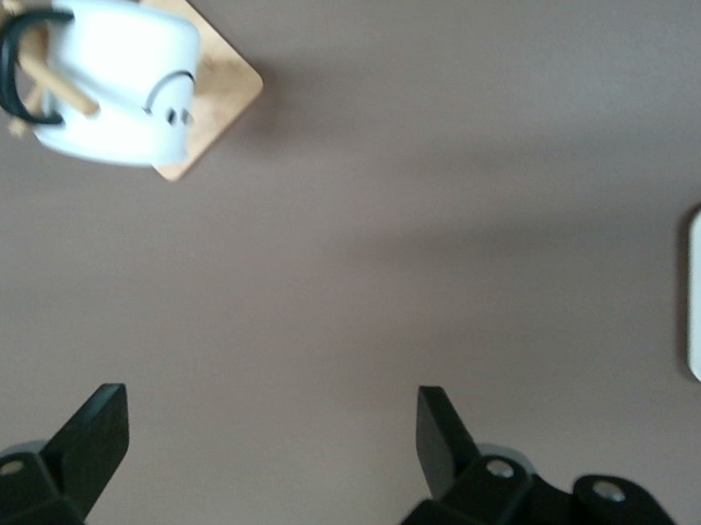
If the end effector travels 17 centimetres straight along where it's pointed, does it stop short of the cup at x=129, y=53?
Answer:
nope
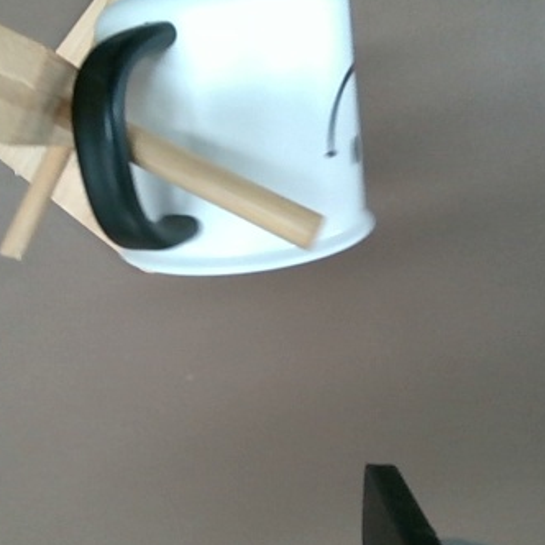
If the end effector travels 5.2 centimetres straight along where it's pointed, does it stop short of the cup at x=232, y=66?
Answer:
nope
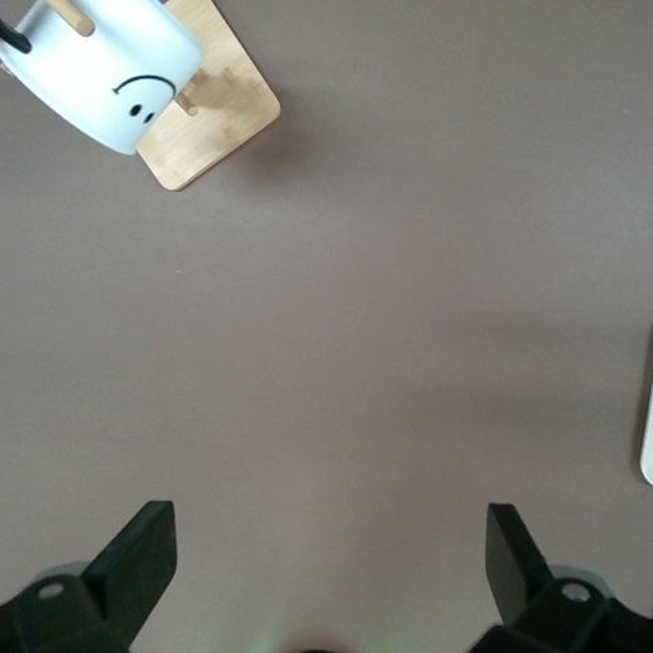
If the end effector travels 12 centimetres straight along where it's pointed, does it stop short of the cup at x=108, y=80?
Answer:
yep
